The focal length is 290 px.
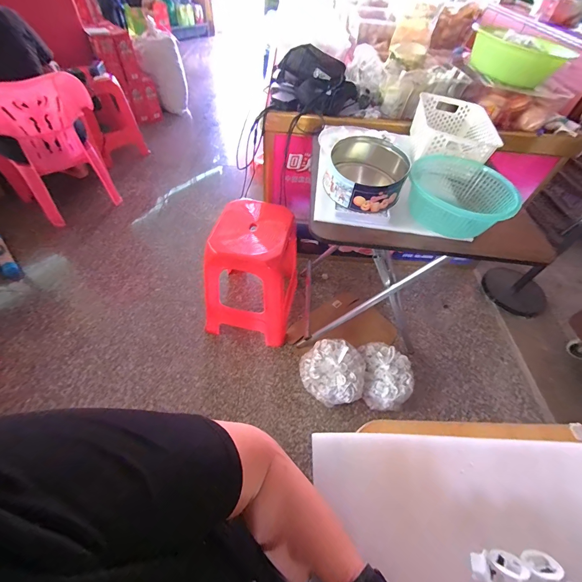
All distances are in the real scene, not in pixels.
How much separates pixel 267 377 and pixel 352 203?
2.545 feet

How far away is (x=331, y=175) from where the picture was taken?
0.651 meters

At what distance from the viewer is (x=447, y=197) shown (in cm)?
75.5

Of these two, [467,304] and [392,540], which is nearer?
[392,540]

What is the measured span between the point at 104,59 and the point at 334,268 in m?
1.853

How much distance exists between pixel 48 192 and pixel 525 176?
7.646 feet

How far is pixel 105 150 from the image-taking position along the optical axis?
1732mm

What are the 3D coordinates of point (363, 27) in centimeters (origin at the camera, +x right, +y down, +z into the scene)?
(32.0, -116.4, 127.0)

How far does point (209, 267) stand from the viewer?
37.70 inches

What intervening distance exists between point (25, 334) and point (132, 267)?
0.492 metres

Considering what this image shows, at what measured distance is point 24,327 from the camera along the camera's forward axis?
1205 mm

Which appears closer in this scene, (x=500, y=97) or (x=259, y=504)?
(x=259, y=504)

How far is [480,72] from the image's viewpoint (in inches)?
41.66

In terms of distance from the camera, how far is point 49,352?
1.150 metres

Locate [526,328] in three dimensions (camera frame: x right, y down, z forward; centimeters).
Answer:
(118.4, 19.0, 144.7)

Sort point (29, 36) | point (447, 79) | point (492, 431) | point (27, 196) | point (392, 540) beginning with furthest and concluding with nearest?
point (27, 196) > point (29, 36) > point (447, 79) > point (492, 431) > point (392, 540)

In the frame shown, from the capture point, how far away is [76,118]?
51.08 inches

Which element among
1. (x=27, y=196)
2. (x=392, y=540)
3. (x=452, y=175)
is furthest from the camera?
(x=27, y=196)

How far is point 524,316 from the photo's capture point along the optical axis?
1465mm

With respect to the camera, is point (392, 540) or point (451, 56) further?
point (451, 56)

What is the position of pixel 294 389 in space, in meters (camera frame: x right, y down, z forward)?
(0.013, 0.385, 1.123)

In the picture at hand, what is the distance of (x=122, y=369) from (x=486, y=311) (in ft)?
5.520

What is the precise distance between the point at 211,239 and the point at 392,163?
0.587m
